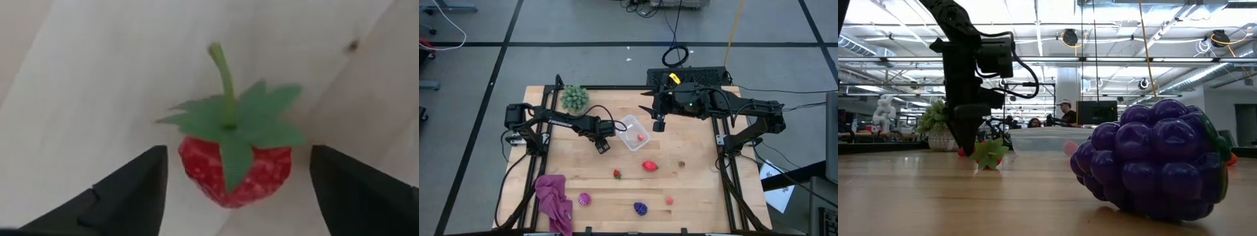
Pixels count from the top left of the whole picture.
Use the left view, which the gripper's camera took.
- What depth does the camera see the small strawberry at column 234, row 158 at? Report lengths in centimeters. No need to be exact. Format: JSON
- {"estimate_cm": 10}
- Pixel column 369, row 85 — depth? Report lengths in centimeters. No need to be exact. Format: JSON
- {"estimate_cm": 10}
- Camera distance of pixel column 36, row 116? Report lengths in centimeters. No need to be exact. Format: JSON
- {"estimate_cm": 12}
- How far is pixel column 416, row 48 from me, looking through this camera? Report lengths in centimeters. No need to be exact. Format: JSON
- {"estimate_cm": 10}
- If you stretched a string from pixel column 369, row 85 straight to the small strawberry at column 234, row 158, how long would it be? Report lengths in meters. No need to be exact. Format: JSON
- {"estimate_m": 0.05}
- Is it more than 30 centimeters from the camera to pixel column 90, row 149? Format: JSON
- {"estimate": false}
